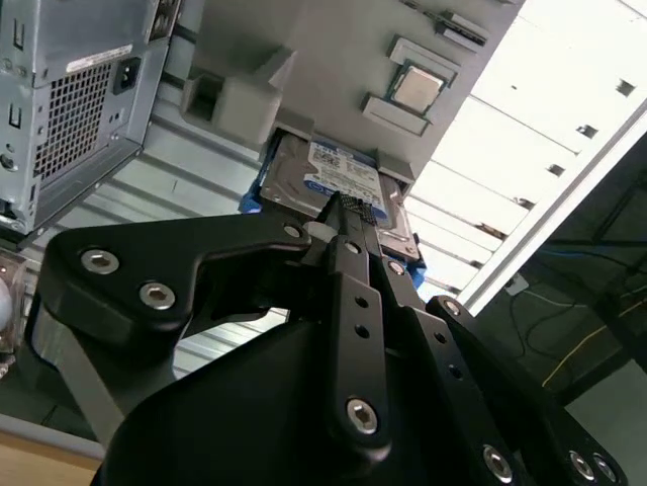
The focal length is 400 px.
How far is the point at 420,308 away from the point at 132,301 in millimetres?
74

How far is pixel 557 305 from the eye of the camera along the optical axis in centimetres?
148.7

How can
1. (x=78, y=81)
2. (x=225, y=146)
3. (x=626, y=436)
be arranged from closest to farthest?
(x=78, y=81) → (x=225, y=146) → (x=626, y=436)

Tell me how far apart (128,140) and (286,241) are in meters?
0.301

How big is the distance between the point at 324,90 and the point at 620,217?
1318mm

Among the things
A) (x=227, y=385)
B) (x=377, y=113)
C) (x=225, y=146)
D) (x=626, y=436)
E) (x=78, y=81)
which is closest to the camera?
(x=227, y=385)

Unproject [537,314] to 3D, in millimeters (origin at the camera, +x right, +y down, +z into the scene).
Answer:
(821, 278, 1515)

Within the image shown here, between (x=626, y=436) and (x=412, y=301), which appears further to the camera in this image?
(x=626, y=436)

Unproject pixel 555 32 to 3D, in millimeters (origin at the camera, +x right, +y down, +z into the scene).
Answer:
(182, -162, 309)

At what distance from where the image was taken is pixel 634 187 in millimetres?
1202

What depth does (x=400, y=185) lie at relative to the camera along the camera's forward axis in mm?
336

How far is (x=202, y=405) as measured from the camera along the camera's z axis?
61 mm

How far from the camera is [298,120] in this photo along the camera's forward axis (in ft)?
1.103

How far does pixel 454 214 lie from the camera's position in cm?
39.7

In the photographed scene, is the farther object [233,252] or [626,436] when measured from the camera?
[626,436]

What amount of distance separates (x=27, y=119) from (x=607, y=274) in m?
1.656

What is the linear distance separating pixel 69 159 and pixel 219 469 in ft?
0.936

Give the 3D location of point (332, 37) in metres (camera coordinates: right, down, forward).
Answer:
(0.008, -0.158, 0.310)

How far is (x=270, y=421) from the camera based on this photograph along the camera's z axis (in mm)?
64

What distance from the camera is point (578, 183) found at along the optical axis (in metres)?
0.373

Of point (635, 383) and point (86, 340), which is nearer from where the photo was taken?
point (86, 340)

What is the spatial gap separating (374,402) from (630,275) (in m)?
1.689

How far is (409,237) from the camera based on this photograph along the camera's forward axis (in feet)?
0.844
